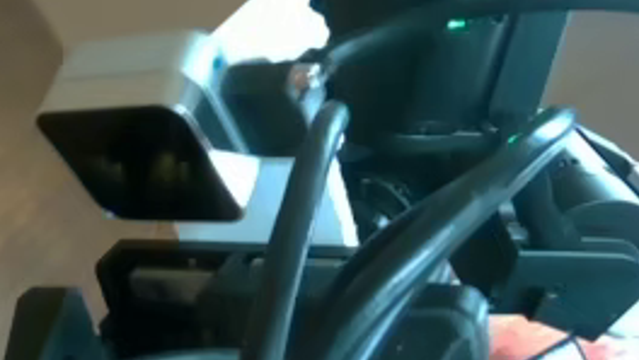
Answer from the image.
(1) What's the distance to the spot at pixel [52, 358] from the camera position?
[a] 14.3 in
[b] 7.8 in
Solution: [b] 7.8 in
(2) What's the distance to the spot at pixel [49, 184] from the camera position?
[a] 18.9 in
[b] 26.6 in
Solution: [b] 26.6 in
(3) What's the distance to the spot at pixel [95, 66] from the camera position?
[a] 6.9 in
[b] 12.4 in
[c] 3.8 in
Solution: [a] 6.9 in
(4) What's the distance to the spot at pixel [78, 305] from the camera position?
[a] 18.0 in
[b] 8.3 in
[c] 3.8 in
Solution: [b] 8.3 in
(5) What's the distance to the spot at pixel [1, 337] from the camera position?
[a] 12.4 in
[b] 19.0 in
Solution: [b] 19.0 in
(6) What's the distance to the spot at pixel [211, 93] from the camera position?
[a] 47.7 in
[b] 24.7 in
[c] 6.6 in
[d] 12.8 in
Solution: [c] 6.6 in
